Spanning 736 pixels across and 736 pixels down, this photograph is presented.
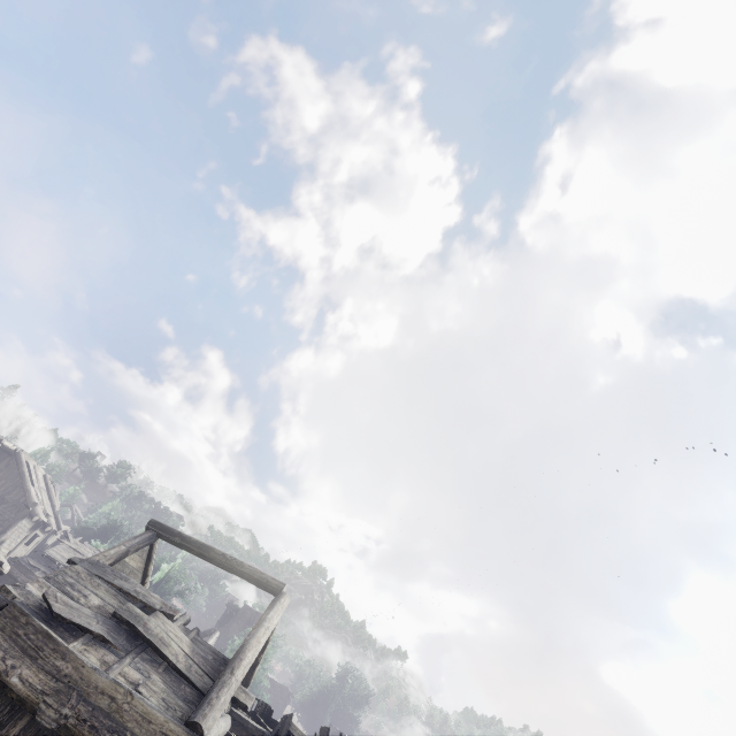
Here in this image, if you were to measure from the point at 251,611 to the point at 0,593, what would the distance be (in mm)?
45813

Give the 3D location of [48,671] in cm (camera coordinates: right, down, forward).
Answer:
(-560, 532, 646)

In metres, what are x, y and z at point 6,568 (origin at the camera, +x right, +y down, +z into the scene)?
(-15.82, 8.78, 16.09)

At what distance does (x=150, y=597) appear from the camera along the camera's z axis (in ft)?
29.2

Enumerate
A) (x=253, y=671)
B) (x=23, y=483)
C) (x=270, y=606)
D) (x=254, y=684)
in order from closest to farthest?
(x=270, y=606) < (x=253, y=671) < (x=23, y=483) < (x=254, y=684)

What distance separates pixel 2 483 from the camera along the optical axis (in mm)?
29438

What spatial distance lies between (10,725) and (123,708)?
5.37 ft

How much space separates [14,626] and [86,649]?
132cm

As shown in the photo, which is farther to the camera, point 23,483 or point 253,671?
point 23,483

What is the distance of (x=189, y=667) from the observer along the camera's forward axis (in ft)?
25.1

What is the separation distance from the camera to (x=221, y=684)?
7344 mm

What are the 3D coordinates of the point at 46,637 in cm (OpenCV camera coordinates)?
(-589, 494, 674)

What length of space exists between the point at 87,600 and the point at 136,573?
4441 mm

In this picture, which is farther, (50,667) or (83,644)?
(83,644)

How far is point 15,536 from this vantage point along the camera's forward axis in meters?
28.5

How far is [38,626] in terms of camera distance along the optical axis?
682 centimetres

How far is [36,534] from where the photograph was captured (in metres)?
31.1

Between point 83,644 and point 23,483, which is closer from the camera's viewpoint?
point 83,644

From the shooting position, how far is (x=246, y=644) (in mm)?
8680

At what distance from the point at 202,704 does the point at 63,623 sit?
3190 millimetres

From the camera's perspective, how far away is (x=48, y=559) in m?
26.6

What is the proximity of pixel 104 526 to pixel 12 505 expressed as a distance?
16481 mm

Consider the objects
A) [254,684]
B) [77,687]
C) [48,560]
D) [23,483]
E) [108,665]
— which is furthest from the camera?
[254,684]
